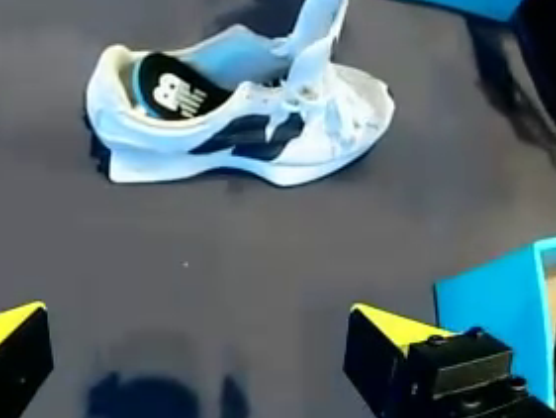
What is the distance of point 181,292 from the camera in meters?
0.339

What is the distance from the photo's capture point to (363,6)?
51.8 centimetres

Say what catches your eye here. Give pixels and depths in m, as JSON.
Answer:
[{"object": "sneaker", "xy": [232, 119], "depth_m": 0.306}]

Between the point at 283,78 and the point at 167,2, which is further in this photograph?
the point at 167,2

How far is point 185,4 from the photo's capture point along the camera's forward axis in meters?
0.444

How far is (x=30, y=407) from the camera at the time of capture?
0.272 metres

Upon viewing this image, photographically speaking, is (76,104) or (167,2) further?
(167,2)

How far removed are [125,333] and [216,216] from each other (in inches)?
5.11

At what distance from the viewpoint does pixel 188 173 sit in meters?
0.367

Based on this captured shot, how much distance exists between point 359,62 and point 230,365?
1.197 feet

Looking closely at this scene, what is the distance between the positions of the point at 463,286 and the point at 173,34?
39.9cm

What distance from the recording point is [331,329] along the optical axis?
1.188 ft

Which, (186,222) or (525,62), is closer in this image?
(186,222)

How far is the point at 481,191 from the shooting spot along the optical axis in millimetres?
460

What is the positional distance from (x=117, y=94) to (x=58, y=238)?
0.144m

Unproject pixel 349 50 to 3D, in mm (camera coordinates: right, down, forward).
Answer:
(92, -189, 480)

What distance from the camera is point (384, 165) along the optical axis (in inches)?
17.07

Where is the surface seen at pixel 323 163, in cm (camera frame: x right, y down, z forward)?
(4.2, -4.1, 38.2)
